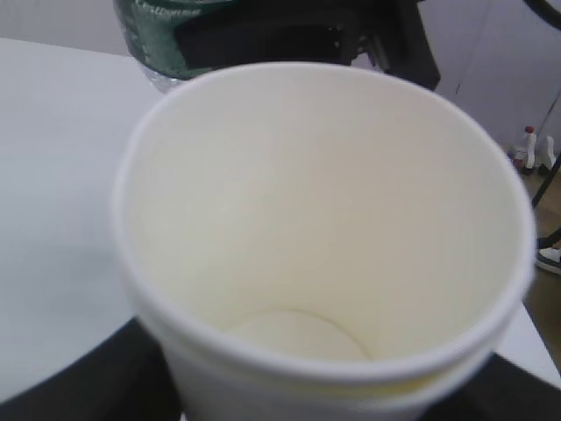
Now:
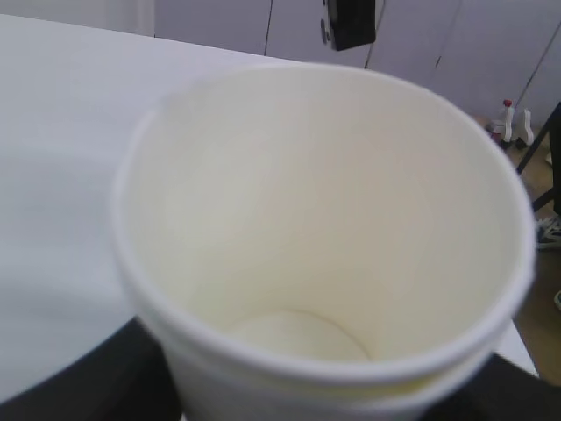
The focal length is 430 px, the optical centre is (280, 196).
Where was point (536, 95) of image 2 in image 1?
[559, 122]
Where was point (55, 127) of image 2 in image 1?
[102, 150]
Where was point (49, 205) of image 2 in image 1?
[99, 222]
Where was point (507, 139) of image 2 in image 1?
[529, 165]
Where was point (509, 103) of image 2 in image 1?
[531, 129]
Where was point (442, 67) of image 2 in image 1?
[462, 94]
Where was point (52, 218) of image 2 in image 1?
[101, 234]
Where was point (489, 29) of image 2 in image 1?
[509, 57]
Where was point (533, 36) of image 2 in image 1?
[554, 64]
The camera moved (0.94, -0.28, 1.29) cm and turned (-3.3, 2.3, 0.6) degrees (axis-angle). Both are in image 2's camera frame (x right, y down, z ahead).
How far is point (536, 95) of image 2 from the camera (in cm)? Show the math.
In image 1: (559, 122)
Lens distortion: small
Without the rotation = (559, 122) rotated by (3.3, -2.3, -0.6) degrees = (537, 96)
Shift in x = 537 − 536 = 1 px, too small to triangulate
Estimated depth ≈ 159.9 cm
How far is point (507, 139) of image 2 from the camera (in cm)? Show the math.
In image 1: (529, 165)
Lens distortion: small
Without the rotation = (529, 165) rotated by (3.3, -2.3, -0.6) degrees = (507, 138)
Shift in y = 138 − 139 = -1 px, too small to triangulate
Estimated depth ≈ 164.1 cm
